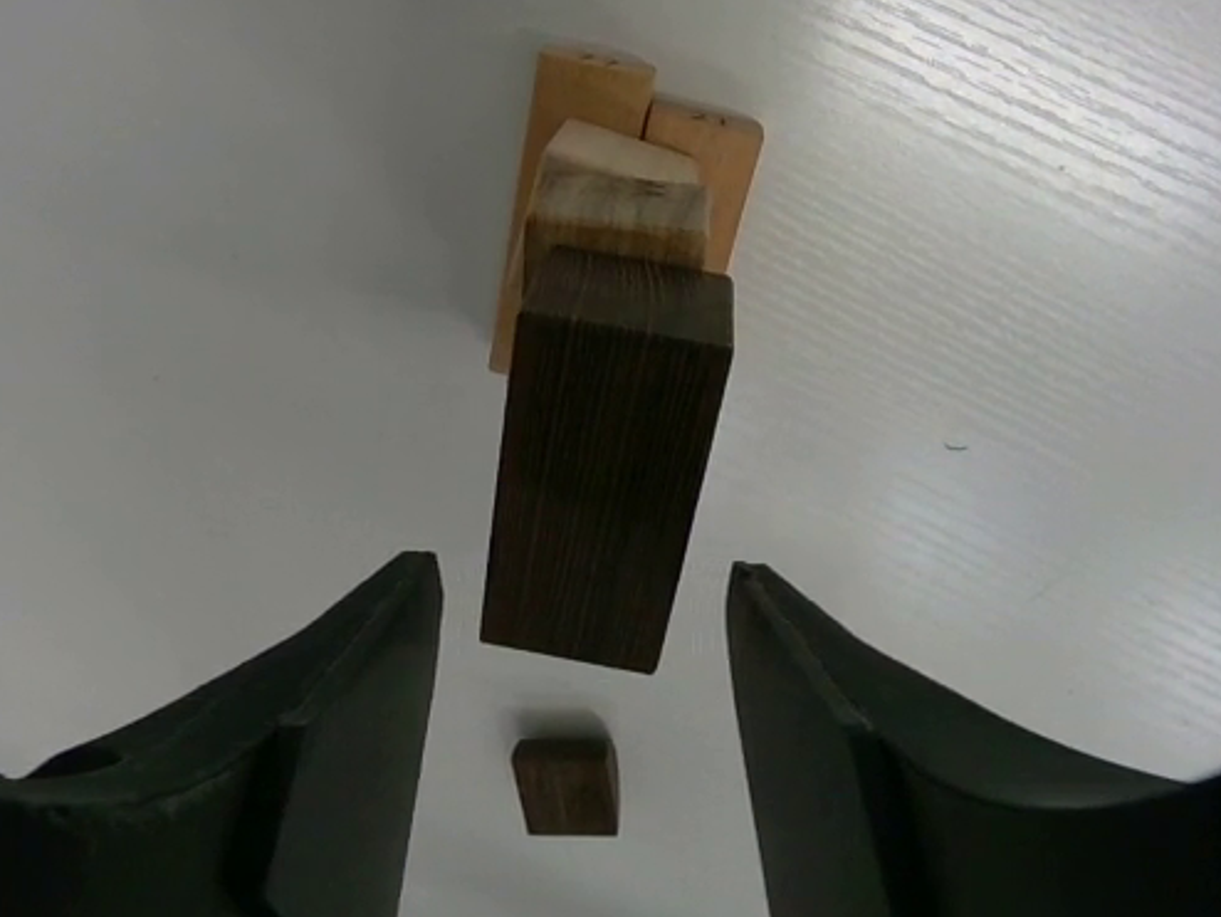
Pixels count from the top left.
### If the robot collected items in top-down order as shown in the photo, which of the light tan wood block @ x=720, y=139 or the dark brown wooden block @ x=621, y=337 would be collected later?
the dark brown wooden block

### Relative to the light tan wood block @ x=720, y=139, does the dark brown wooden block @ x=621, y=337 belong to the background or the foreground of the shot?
the foreground

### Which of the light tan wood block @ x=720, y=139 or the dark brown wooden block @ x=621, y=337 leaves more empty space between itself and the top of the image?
the dark brown wooden block

